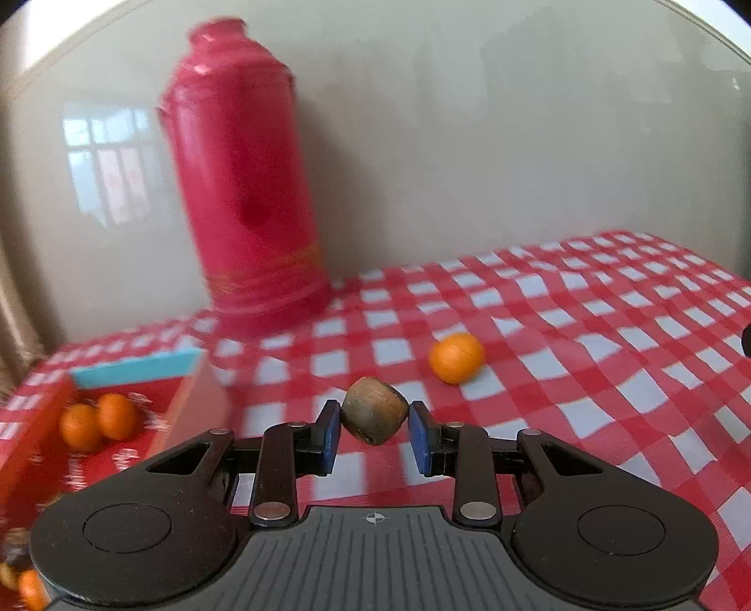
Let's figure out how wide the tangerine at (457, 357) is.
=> 3.9 centimeters
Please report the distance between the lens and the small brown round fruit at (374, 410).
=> 13.5 centimeters
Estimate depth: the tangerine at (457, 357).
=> 23.8 centimeters
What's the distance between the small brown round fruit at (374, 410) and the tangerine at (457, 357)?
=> 11.8 centimeters
